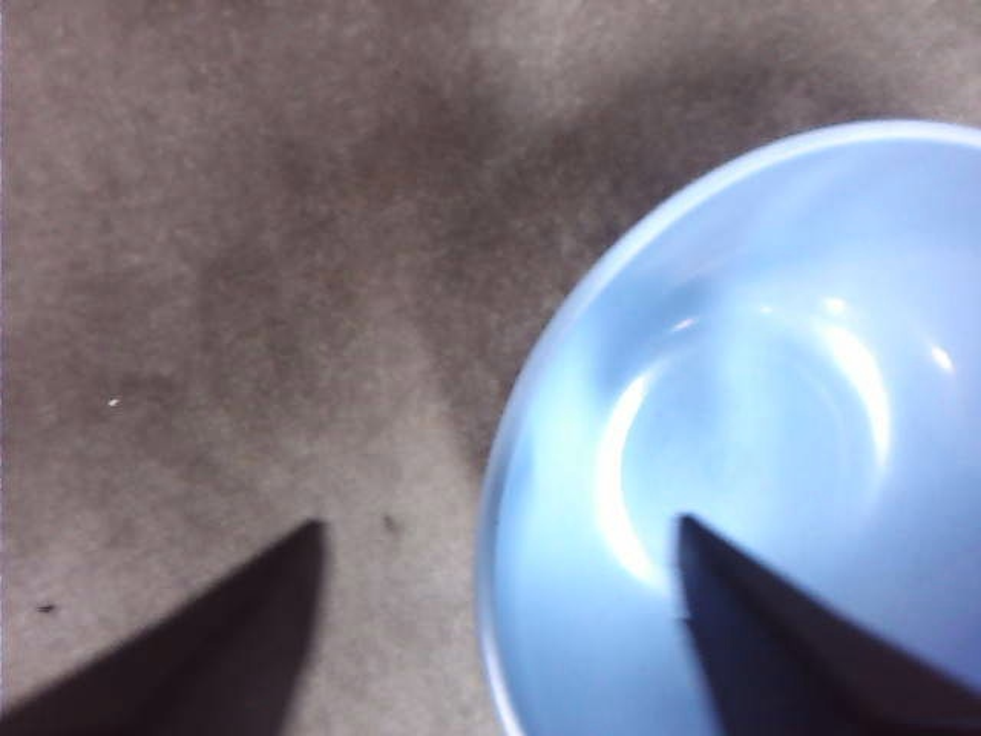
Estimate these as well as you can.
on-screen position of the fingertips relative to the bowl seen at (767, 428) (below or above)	below
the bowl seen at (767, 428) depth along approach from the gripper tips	0.038 metres
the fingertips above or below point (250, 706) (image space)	above
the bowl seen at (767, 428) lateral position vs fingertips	right by 0.059 metres
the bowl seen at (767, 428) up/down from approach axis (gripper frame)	up by 0.003 metres
